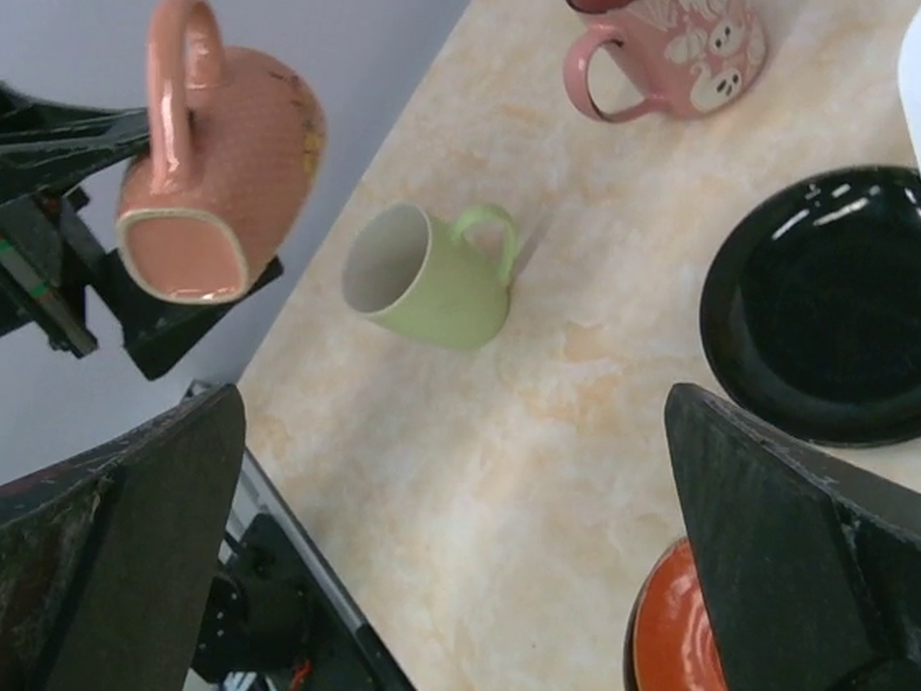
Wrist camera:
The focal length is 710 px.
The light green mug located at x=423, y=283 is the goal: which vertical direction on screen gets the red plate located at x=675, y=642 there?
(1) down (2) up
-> 2
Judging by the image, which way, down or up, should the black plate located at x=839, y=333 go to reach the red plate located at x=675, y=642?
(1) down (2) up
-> 1
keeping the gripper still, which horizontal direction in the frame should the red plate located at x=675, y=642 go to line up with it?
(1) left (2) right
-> 1
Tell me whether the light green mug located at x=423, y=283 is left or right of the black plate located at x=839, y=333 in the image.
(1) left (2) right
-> 1
